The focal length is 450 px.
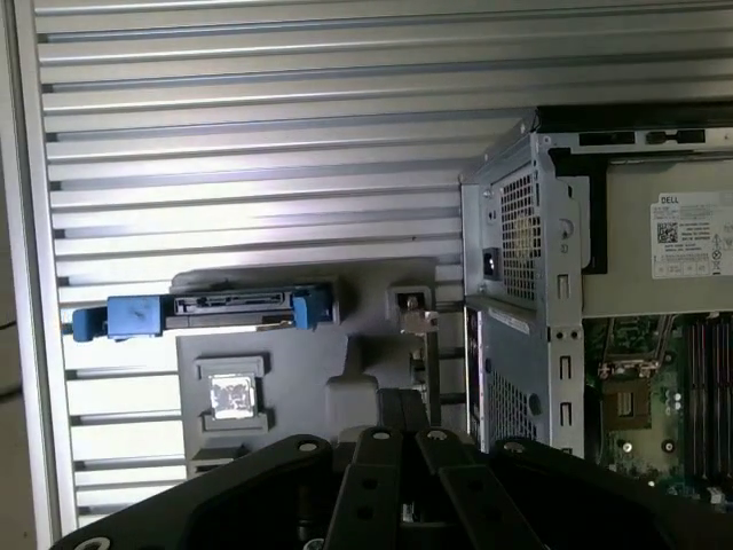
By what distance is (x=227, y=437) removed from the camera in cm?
37.1

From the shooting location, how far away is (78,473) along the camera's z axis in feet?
1.259

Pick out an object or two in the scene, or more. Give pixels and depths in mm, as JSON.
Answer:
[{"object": "ram", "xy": [412, 313], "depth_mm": 255}]

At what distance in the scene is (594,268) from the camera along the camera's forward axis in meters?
0.211

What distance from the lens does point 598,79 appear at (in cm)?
37.1

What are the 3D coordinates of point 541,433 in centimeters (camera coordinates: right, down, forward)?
(8.6, 7.6, 22.2)

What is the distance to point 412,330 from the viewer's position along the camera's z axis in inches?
10.01

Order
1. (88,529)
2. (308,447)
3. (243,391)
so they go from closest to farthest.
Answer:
1. (88,529)
2. (308,447)
3. (243,391)

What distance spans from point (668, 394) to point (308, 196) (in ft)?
1.121

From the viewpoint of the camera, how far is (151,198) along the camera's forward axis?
374 mm

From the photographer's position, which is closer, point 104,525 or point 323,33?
point 104,525

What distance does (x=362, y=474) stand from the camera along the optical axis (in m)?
0.094

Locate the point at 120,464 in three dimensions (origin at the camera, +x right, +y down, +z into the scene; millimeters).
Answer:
(-211, 158, 384)

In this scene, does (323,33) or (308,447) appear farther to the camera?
(323,33)

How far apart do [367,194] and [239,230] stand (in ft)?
0.360

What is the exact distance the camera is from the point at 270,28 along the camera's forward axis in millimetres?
367

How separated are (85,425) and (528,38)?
49.4 cm

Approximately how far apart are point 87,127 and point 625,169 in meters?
0.395
